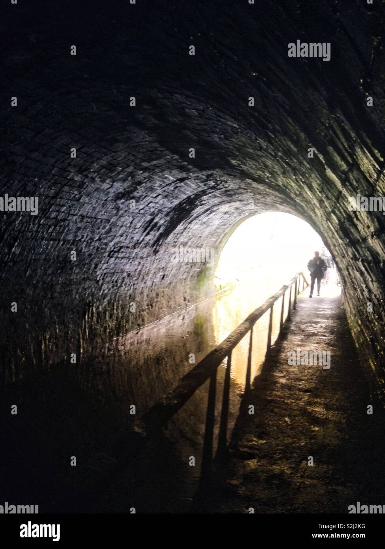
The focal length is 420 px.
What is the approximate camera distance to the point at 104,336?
28.9ft

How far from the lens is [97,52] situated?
3.56m

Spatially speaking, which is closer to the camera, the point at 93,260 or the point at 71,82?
the point at 71,82

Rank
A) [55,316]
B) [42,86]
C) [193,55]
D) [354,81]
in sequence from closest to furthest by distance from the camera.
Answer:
[354,81]
[193,55]
[42,86]
[55,316]

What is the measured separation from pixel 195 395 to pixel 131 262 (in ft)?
13.9

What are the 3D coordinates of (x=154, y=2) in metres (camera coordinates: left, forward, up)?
(0.25, 2.80, 1.81)

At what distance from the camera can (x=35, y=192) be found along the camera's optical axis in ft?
17.9

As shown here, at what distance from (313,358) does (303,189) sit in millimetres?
2860

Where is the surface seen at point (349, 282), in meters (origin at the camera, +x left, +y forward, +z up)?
(-2.19, 5.86, -0.12)

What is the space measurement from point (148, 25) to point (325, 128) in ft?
4.99

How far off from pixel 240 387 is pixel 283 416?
1.13 metres

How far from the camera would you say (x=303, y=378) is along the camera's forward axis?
5875 millimetres

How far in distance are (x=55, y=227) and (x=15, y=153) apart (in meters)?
1.81

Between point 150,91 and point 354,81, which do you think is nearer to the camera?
point 354,81

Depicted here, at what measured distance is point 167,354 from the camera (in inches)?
336

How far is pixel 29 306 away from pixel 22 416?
1707 mm

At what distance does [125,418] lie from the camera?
538 centimetres

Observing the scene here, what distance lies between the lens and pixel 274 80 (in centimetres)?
291

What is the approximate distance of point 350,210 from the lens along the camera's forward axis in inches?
136

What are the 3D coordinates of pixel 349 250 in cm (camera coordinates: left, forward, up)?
(-170, 455, 26)

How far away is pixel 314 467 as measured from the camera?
3.66 meters

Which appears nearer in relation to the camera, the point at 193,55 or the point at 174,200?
the point at 193,55

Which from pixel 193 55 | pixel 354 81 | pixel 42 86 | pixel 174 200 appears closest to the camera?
pixel 354 81
